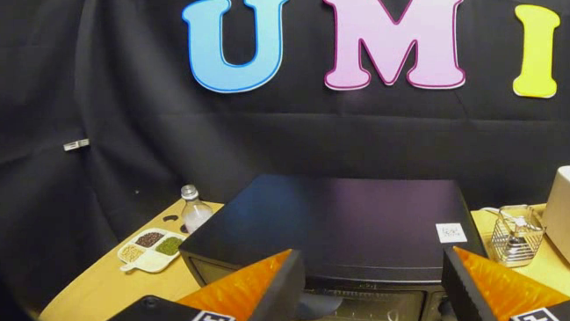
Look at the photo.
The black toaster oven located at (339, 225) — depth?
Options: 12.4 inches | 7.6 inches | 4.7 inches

12.4 inches

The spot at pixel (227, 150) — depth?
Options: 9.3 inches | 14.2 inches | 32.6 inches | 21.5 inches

32.6 inches

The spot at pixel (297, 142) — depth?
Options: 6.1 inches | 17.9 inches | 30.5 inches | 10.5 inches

30.5 inches

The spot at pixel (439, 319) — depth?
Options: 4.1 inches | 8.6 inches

8.6 inches

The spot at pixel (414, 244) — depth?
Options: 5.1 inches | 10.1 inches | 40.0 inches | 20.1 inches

10.1 inches

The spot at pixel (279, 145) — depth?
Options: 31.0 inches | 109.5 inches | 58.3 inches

31.0 inches

